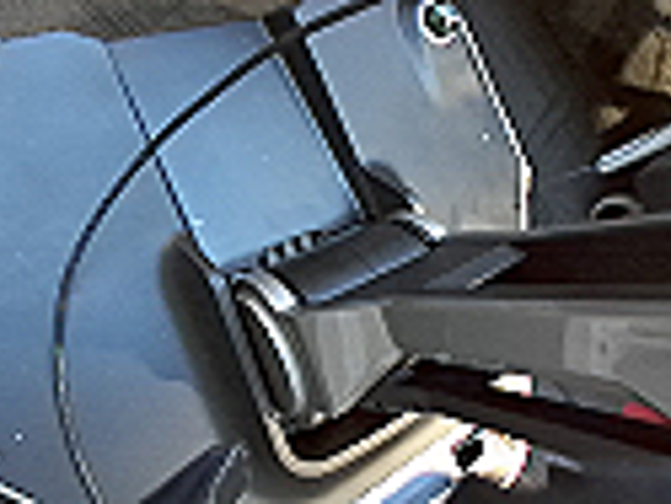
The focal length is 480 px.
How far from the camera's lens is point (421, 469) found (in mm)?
454

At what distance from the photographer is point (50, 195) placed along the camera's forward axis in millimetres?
342

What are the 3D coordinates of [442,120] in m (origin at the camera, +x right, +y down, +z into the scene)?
(0.122, -0.150, 0.562)

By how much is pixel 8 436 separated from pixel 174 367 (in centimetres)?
12.2

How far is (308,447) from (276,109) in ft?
1.038

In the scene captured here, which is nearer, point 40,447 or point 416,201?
point 40,447

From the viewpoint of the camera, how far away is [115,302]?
0.355m

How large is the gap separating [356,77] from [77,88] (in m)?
0.267

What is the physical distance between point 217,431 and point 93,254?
0.569 feet

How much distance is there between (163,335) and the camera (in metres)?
0.374

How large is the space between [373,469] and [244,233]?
24.2 centimetres

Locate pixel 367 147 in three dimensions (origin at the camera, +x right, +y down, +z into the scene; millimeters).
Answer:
(32, -107, 498)

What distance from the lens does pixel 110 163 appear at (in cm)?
36.9

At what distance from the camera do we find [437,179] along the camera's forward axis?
1.775ft

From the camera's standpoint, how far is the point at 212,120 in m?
0.439

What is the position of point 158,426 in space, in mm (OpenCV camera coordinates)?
(-140, 138, 369)

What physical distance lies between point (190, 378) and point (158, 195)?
0.499 feet

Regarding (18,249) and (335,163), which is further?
(335,163)

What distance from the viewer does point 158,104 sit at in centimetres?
40.4

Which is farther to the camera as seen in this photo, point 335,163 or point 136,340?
point 335,163

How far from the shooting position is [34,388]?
12.91 inches
